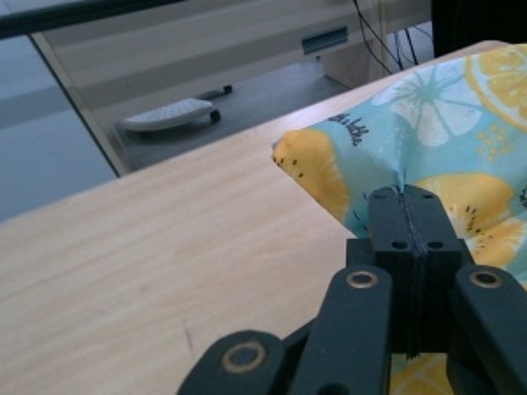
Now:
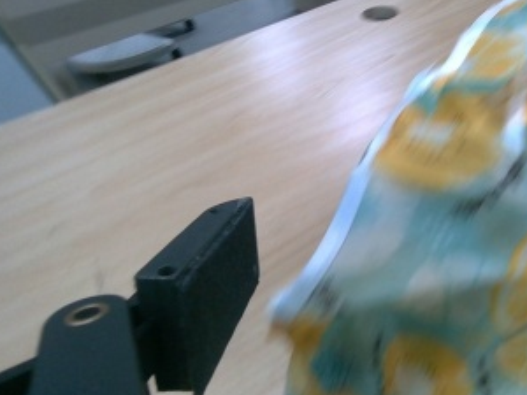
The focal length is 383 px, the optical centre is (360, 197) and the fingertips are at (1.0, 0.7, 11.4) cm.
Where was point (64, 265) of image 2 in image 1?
[155, 323]
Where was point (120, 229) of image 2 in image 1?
[203, 290]
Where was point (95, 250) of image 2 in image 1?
[181, 310]
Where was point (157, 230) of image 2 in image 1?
[237, 293]
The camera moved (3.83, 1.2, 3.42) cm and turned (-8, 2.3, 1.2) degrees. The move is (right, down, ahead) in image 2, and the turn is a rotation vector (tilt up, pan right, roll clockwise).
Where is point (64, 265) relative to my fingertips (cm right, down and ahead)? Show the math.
Same point in image 1: (155, 323)
Lens distortion: small
Without the rotation = (155, 323) rotated by (8, -2.3, -1.2) degrees = (145, 272)
Disparity in x = 145 − 64 = 81 px
Pixels from centre = 145 − 360 = -215 px
Depth = (focal length × move right − pixels from centre × move ahead) / disparity = (383 × 3.83 − (-215) × 3.42) / 81 = (1466.89 − (-735.3)) / 81 = 2202.19 / 81 = 27.2 cm
Right of the camera ≈ -21.3 cm
Down from the camera ≈ 5.0 cm
Offset = (right, down, depth) − fingertips = (-21.3, 5.0, 27.2) − (1.0, 0.7, 11.4) = (-22.3, 4.3, 15.8) cm
Between the fingers? no
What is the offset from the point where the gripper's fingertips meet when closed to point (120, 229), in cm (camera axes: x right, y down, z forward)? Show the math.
Same point in image 1: (203, 290)
Lens distortion: small
Without the rotation = (203, 290) rotated by (8, -2.3, -1.2) degrees = (190, 239)
Disparity in x = 190 − 120 = 70 px
Pixels from centre = 190 − 360 = -170 px
Depth = (focal length × move right − pixels from centre × move ahead) / disparity = (383 × 3.83 − (-170) × 3.42) / 70 = (1466.89 − (-581.4)) / 70 = 2048.29 / 70 = 29.3 cm
Right of the camera ≈ -18.6 cm
Down from the camera ≈ 2.5 cm
Offset = (right, down, depth) − fingertips = (-18.6, 2.5, 29.3) − (1.0, 0.7, 11.4) = (-19.6, 1.8, 17.9) cm
Between the fingers? no
